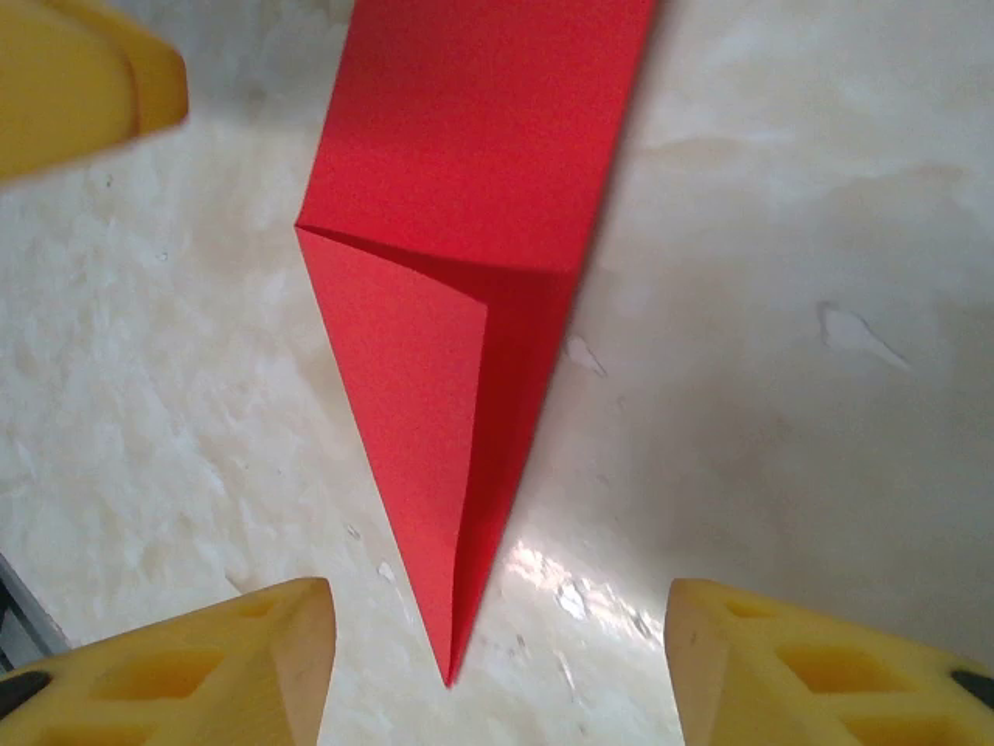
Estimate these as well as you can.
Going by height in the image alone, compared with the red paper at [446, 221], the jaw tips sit lower.
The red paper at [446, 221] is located 3.8 in from the end effector's fingertips.
